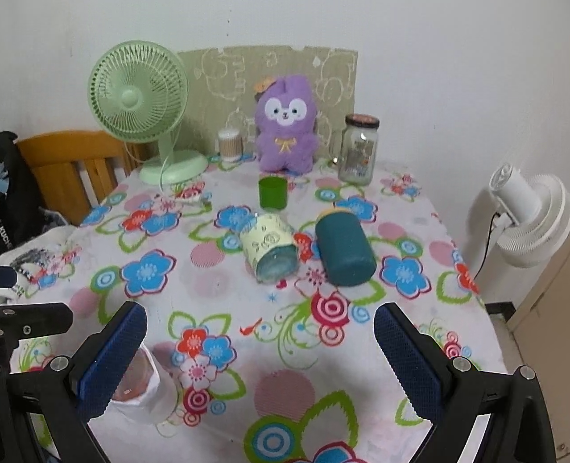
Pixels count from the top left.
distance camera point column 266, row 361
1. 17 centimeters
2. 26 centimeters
2.
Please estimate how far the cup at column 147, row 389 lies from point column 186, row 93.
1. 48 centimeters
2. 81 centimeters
1.
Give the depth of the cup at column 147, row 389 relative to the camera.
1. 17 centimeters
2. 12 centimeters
1.
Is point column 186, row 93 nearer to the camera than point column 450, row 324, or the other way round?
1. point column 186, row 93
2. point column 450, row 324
2.
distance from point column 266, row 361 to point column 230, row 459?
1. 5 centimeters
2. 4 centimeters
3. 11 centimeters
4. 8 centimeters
3.
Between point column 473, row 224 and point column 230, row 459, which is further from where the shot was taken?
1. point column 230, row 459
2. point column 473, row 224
2.
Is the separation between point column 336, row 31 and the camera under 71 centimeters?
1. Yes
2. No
1.
